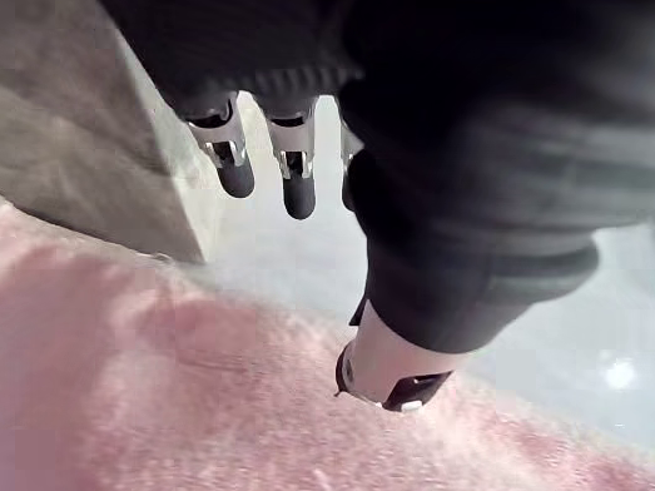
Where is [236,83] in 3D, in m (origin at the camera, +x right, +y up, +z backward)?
(-0.020, 0.036, -0.088)

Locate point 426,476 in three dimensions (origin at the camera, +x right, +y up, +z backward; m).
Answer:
(0.040, -0.094, -0.150)

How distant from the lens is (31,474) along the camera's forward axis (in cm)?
14.3

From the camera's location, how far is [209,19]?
0.237ft

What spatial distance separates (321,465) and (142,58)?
148 mm

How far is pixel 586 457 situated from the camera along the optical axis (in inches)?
6.24

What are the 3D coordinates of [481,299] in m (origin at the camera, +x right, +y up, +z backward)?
(0.028, -0.010, -0.068)

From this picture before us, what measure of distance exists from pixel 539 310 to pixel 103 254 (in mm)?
230

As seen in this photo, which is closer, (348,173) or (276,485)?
(348,173)

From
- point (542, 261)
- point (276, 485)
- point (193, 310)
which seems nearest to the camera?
point (542, 261)

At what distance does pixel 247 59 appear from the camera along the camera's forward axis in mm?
80

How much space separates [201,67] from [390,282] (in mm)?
60

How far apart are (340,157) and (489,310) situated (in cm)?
19.6

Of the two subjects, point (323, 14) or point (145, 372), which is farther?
point (145, 372)

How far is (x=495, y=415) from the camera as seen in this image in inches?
6.56

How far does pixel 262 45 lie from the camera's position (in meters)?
0.08

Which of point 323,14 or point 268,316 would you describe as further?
point 268,316

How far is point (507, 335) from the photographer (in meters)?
0.19

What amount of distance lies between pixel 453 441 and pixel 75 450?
0.499 ft

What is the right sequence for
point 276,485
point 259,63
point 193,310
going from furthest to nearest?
point 193,310 > point 276,485 > point 259,63

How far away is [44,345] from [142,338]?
40mm

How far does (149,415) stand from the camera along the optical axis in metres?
0.16

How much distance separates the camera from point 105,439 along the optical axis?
151 mm
